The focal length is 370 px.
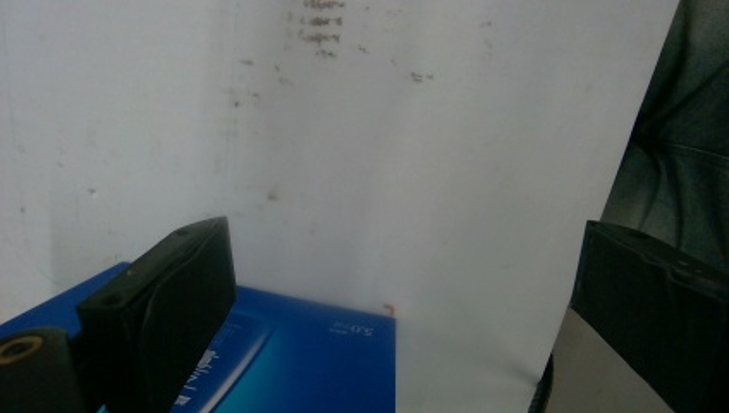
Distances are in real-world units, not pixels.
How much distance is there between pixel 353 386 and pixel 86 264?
0.867ft

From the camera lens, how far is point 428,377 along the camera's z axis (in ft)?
1.093

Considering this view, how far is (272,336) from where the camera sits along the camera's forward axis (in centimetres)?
26.6

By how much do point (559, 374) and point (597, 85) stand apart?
0.947ft

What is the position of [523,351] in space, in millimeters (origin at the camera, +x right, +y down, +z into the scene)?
(137, 125, 322)

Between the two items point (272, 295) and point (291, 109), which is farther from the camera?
point (272, 295)

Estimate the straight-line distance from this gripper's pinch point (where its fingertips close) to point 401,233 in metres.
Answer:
0.189

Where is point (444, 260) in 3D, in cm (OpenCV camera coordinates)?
(6.5, 4.4, 30.4)

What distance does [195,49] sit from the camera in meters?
0.276

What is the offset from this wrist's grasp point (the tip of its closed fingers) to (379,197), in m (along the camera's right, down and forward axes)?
(0.002, -0.015, 0.181)

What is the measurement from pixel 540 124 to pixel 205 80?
252 mm

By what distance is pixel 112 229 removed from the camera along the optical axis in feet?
1.044

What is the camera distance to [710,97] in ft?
1.211

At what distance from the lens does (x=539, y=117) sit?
0.272 metres

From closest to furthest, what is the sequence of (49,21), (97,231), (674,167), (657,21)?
(657,21)
(49,21)
(97,231)
(674,167)

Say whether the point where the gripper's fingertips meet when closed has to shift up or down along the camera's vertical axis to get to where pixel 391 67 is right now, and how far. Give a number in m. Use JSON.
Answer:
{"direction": "up", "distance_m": 0.108}

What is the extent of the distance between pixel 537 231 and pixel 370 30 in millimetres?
198

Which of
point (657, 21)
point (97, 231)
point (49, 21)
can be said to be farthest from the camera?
point (97, 231)

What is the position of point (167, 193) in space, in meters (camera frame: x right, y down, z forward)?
(-0.162, -0.011, 0.306)

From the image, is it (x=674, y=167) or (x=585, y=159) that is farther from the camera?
(x=674, y=167)

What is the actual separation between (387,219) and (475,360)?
15.0 cm

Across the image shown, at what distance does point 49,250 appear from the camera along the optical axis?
0.328 metres

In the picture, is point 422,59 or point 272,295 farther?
point 272,295

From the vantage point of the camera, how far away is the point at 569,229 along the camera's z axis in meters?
0.292

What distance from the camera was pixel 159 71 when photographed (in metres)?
0.281

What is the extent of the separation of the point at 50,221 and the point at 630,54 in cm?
47.6

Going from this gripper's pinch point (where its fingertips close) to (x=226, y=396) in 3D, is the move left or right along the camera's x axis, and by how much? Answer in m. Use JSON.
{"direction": "left", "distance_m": 0.088}
